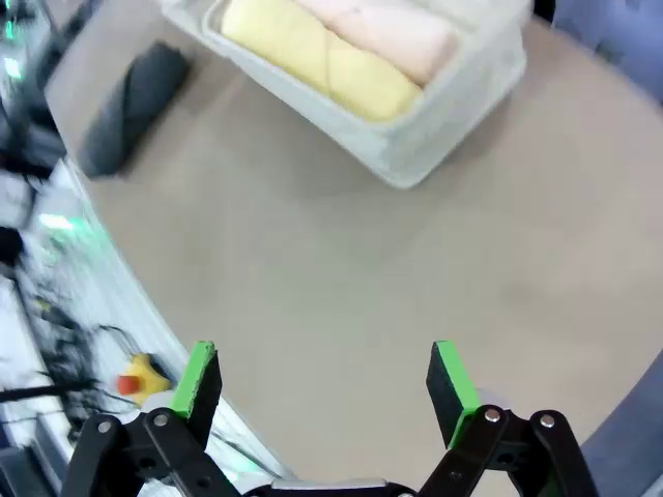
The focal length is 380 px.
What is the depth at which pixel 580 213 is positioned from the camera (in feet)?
1.017

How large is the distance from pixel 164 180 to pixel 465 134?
1.301ft

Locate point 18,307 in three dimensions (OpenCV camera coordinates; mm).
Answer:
(-968, 156, 858)

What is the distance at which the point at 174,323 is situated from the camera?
1.510 ft

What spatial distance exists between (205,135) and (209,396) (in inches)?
16.84

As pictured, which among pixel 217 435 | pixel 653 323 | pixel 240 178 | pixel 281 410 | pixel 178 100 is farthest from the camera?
pixel 217 435

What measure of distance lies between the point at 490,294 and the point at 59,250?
0.945 metres

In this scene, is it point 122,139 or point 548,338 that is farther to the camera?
point 122,139

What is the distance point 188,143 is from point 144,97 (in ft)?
0.317

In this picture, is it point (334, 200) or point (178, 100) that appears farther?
point (178, 100)

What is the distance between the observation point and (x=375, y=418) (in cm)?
36.1

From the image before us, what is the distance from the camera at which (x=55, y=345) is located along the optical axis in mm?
784

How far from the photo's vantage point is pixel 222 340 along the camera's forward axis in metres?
0.433

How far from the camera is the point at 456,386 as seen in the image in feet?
0.354

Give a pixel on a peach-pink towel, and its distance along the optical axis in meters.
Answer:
(388,32), 0.314 meters

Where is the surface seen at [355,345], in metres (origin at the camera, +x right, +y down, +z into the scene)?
(0.024, 0.091, 0.376)

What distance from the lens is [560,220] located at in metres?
0.317

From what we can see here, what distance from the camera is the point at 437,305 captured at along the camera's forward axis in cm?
35.2
